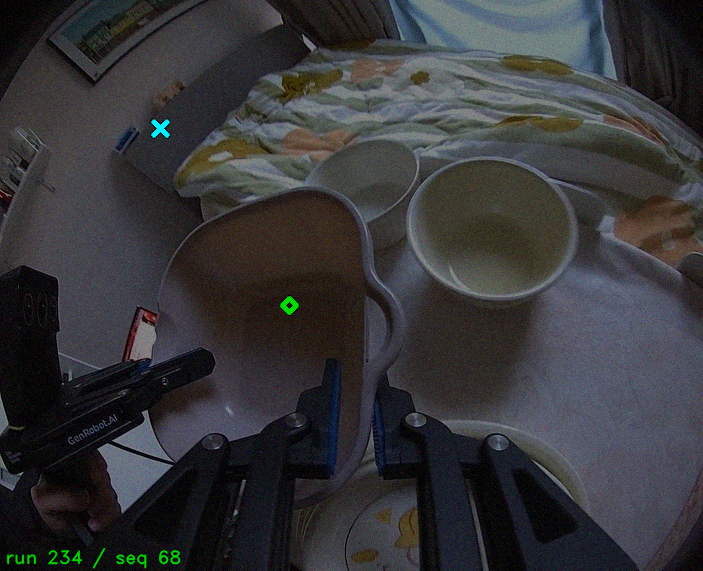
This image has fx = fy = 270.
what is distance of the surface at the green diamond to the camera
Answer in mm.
178
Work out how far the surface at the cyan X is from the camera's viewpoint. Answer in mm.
684
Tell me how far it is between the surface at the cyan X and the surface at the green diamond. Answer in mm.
1092
